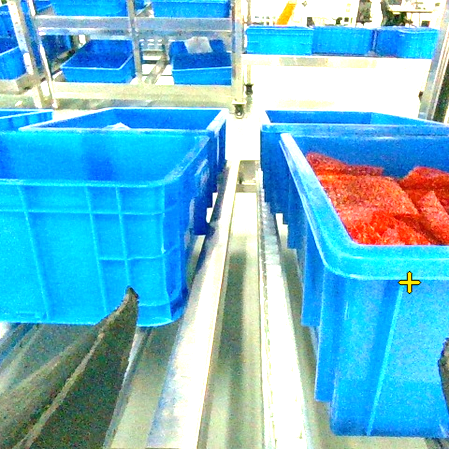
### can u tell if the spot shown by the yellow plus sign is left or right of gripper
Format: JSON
{"answer": "right"}

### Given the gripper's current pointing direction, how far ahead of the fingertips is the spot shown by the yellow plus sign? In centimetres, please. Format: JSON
{"answer_cm": 10.2}

